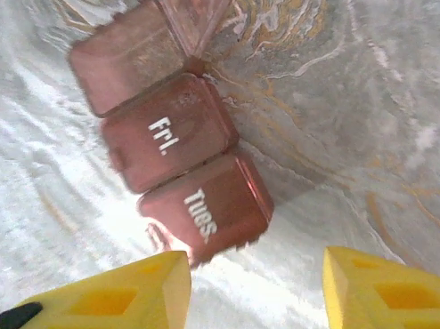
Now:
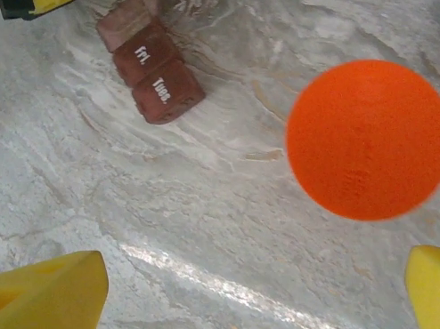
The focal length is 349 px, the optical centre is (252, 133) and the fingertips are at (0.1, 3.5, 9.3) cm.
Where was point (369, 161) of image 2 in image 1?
out of view
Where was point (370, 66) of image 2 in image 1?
out of view
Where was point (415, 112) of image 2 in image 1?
out of view
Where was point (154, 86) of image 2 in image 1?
[187, 204]
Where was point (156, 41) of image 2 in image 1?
[192, 111]
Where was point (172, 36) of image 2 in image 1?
[215, 82]
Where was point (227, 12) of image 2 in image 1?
[330, 52]
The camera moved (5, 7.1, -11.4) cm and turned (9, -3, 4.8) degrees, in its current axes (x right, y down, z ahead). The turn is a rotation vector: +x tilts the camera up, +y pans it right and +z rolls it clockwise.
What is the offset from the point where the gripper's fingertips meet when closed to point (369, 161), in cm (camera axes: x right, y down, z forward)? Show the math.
In image 1: out of view, so can't triangulate
Depth by eye ≈ 10.6 cm
Right of the camera = (x - centre x) * depth / focal length = (369 - 252) * 10.6 / 349 = 3.6 cm
Down from the camera = (y - centre y) * depth / focal length = (161 - 133) * 10.6 / 349 = 0.9 cm
From the fingertips = (right, down, depth) - fingertips = (3.6, 0.9, 10.6) - (0.1, 3.5, 9.3) = (3.5, -2.6, 1.3) cm
Between the fingers? no
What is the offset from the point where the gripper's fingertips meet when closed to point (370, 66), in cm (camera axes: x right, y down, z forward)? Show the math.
In image 1: out of view, so can't triangulate
Depth by eye ≈ 10.8 cm
Right of the camera = (x - centre x) * depth / focal length = (370 - 252) * 10.8 / 349 = 3.7 cm
Down from the camera = (y - centre y) * depth / focal length = (66 - 133) * 10.8 / 349 = -2.1 cm
From the fingertips = (right, down, depth) - fingertips = (3.7, -2.1, 10.8) - (0.1, 3.5, 9.3) = (3.6, -5.6, 1.5) cm
Between the fingers? no
